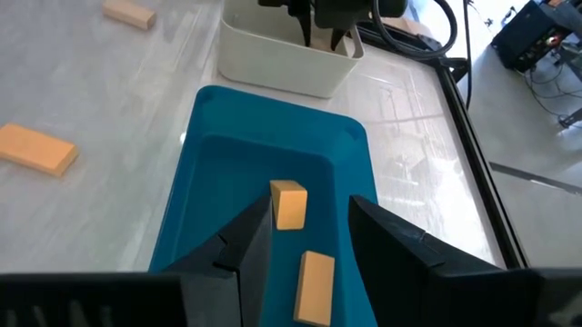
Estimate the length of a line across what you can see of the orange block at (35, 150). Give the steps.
Physical size ~ 3.2 cm
Edges: (30, 166), (41, 133)
Size in the image = sqrt((41 - 30)**2 + (166 - 133)**2) = 35 px
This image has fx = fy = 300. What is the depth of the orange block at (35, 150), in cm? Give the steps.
Depth = focal length * physical size / size in the image = 300 * 3.2 / 35 = 27.4 cm
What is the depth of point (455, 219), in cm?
39.1
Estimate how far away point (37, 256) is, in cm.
23.0
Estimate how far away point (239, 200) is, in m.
0.311
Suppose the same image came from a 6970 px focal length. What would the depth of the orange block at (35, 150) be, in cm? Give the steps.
Depth = focal length * physical size / size in the image = 6970 * 3.2 / 35 = 637.3 cm
